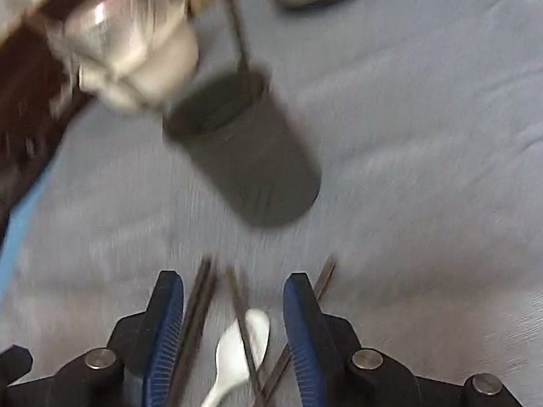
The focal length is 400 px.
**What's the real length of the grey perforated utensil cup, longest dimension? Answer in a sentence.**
The maximum extent of the grey perforated utensil cup is roughly 11.6 cm.

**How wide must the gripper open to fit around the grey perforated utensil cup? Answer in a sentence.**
The physical width of the grey perforated utensil cup comes out to 6.5 cm.

